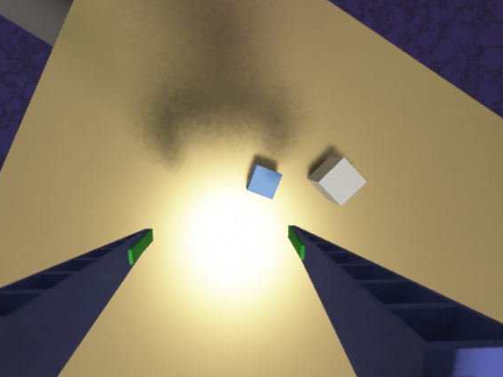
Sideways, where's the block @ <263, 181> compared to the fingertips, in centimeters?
About 3.7 cm right.
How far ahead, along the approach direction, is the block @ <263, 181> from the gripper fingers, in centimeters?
I'd say 7.4 cm.
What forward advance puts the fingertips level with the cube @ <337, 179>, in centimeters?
The cube @ <337, 179> is 6.9 cm ahead.
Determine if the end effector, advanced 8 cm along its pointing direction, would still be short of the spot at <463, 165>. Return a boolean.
true
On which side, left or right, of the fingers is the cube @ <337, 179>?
Hmm, right.
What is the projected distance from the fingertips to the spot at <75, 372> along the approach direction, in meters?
It's 0.092 m.
